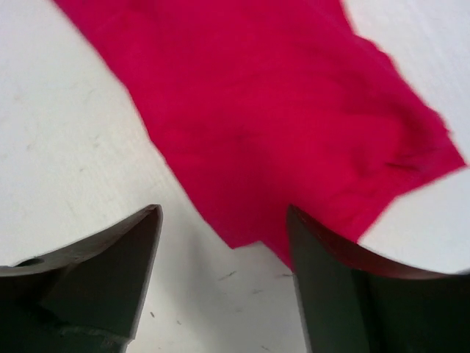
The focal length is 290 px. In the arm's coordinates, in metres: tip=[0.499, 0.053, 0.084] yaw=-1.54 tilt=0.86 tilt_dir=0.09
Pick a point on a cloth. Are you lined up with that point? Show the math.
Cloth: pixel (272, 109)
Going straight down, the gripper lands at: (231, 203)
Offset right in the image ≈ 0.027 m
Offset up in the image ≈ 0.060 m
Image right, in the arm's axes = (cos(yaw), sin(yaw)) = (cos(-1.54), sin(-1.54)) = (0.031, -1.000)
Image up, in the arm's axes = (-sin(yaw), cos(yaw)) = (1.000, 0.031)
Move = offset right × image right + offset up × image up = 0.027 × (0.031, -1.000) + 0.060 × (1.000, 0.031) = (0.061, -0.025) m
New position = tip + move = (0.499, 0.053) + (0.061, -0.025) = (0.560, 0.028) m
Length of the move = √(0.061² + (-0.025)²) = 0.066 m
Lined up (within 0.02 m)? 0.066 ≥ 0.02, so no
